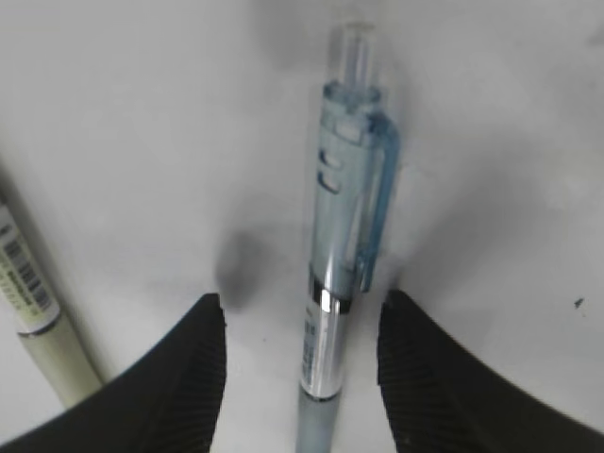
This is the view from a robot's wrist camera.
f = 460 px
Depth reading at the blue pen seen at (339, 302) (inches)? Return JSON.
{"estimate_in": 4}
Which is nearer to us in this shot, the spot at pixel (55, 373) or the spot at pixel (369, 180)? Return JSON.
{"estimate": "spot at pixel (369, 180)"}
Tell me the distance from the viewpoint to the spot at pixel (564, 228). (in inches) Return JSON.
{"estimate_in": 4}
In this picture, how far from the camera is the spot at pixel (434, 79) (inches)? Return JSON.
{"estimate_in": 3}
Estimate depth: the spot at pixel (190, 337). (in inches) Return JSON.
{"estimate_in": 4}
What is the distance between the camera and the spot at pixel (529, 187) (inches)? Return JSON.
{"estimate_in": 4}
Please report the distance between the lens and the spot at pixel (74, 64). (in inches) Return JSON.
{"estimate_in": 4}
